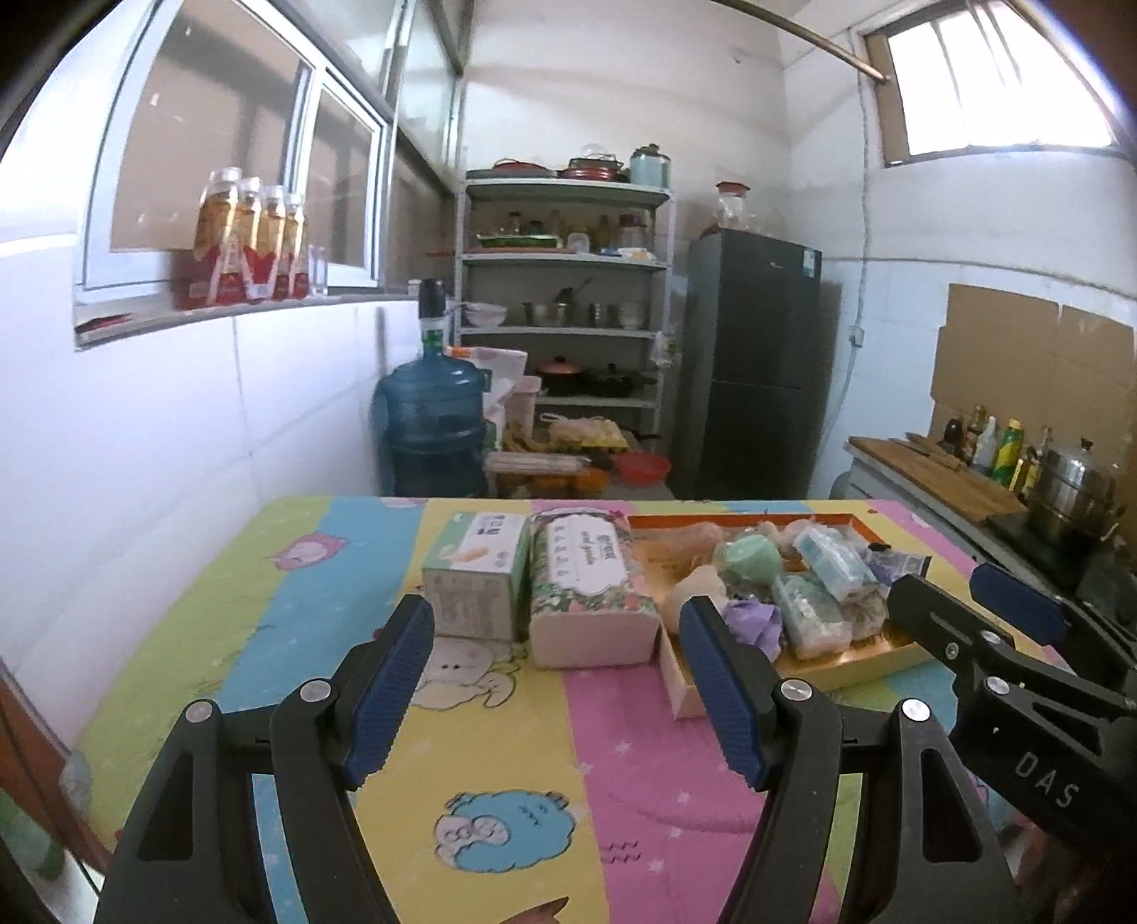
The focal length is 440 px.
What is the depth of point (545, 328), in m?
1.98
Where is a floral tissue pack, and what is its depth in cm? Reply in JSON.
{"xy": [591, 596], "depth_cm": 28.1}
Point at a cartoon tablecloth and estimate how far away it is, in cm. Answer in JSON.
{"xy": [320, 611], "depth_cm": 32.8}
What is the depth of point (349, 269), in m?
0.95
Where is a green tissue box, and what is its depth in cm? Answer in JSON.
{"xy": [477, 577], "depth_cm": 29.3}
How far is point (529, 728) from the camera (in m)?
0.24
